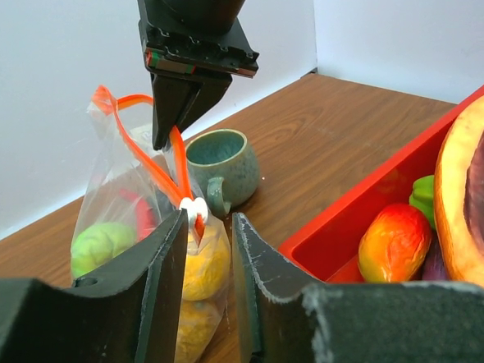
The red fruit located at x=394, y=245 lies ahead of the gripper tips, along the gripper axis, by 5.9 centimeters.
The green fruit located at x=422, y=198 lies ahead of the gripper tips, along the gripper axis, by 12.1 centimeters.
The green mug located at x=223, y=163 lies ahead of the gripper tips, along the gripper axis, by 19.6 centimeters.
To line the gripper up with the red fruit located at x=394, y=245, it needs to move 16.1 centimeters right.
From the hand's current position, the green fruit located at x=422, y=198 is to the right.
